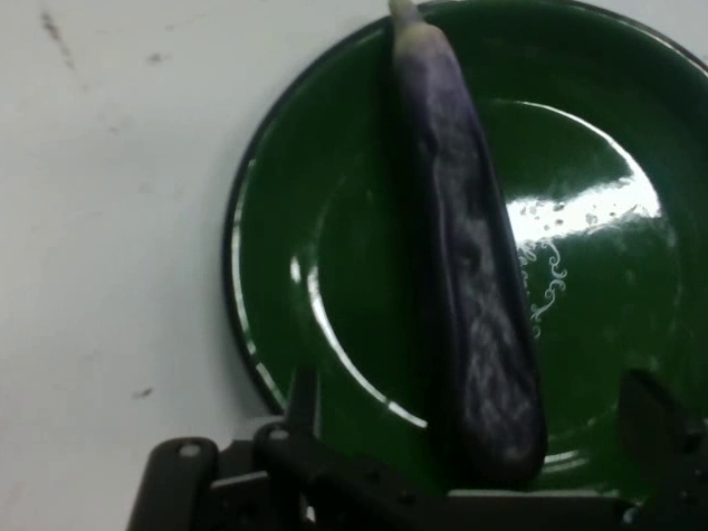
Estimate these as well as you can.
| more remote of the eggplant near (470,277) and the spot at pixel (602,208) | spot at pixel (602,208) |
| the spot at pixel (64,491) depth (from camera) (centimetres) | 28.0 |
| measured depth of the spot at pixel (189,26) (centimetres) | 35.0 |
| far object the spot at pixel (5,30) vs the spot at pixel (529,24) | spot at pixel (5,30) |
